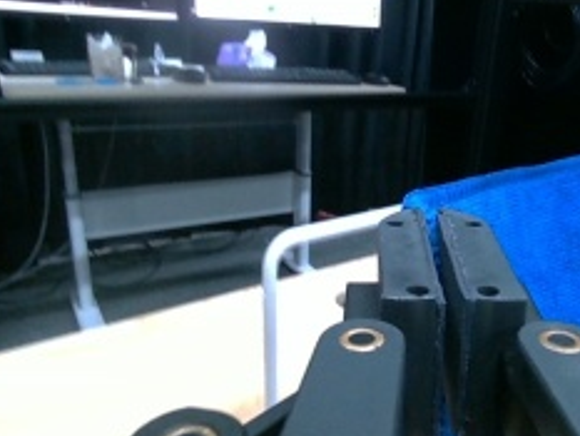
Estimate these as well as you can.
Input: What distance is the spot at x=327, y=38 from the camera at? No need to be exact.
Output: That's 2.3 metres.
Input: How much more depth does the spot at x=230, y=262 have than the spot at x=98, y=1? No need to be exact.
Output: 0.6 metres behind.
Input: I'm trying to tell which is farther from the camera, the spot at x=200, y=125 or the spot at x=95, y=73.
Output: the spot at x=200, y=125
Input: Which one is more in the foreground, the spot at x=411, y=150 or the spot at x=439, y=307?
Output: The spot at x=439, y=307 is the nearer one.
